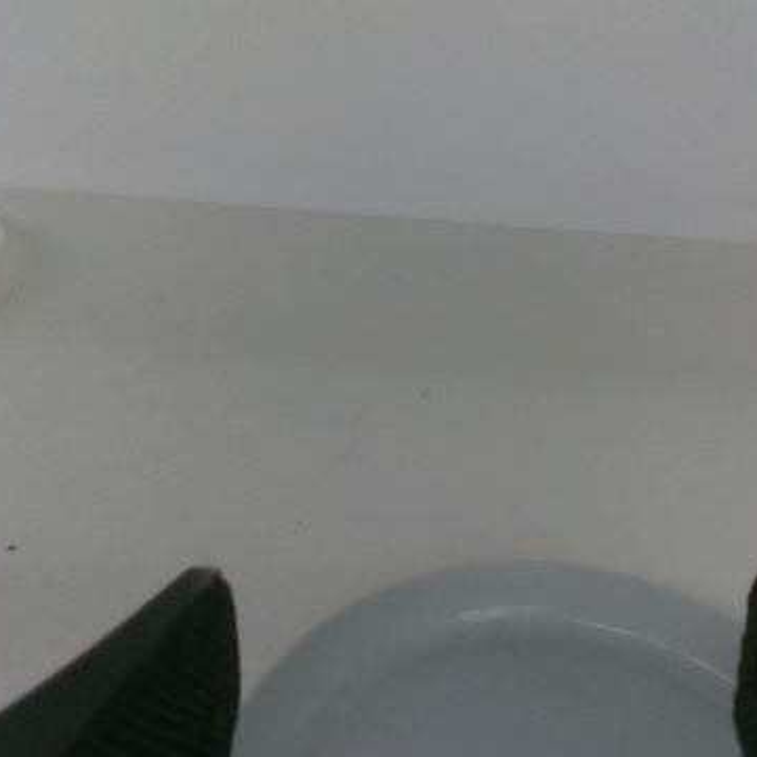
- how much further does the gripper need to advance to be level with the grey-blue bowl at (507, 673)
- 0.15 m
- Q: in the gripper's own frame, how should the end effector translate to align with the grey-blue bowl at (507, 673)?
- 0.01 m right, then 0.12 m down
